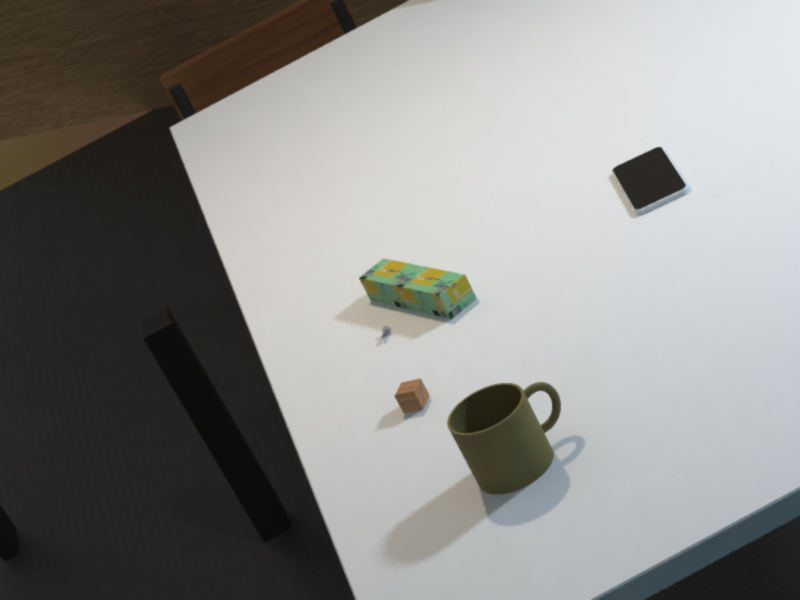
The vector from the cube at pixel (412,395) to the mug at pixel (504,435) has a length of twenty-eight centimetres.
Of the mug at pixel (504,435) and the phone at pixel (650,180), the one sitting further away is the phone.
The cube at pixel (412,395) lies at roughly two hundred forty centimetres from the camera.
The distance between the lens and the surface at (473,353) is two hundred forty-seven centimetres.
Of the box at pixel (418,288) and the surface at (207,236), the more remote from the camera is the surface at (207,236).
From the lens, the surface at (482,406) is about two hundred twenty-two centimetres away.
